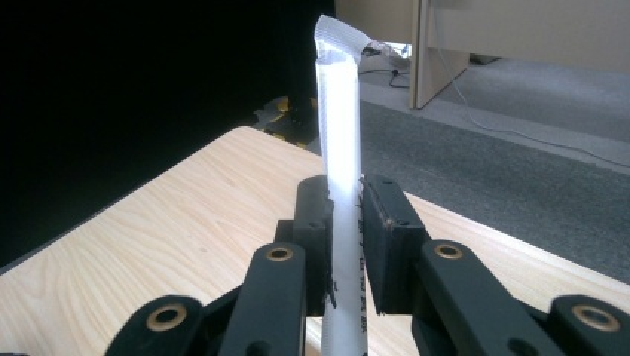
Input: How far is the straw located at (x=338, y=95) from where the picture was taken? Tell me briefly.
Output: Around 0.3 ft.
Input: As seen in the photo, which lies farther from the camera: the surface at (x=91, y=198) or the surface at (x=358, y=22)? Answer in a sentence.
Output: The surface at (x=358, y=22) lies farther out.
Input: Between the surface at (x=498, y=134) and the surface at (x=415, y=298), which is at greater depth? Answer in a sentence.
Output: It's the surface at (x=498, y=134).
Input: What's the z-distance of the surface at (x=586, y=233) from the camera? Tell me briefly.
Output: Roughly 3.5 ft from the viewpoint.
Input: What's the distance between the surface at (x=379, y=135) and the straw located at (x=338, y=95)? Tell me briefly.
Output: Around 5.1 ft, point to point.
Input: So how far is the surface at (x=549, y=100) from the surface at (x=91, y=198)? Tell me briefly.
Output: Best guess: 6.7 ft.
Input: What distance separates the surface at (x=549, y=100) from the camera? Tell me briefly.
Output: Depth: 5.4 ft.
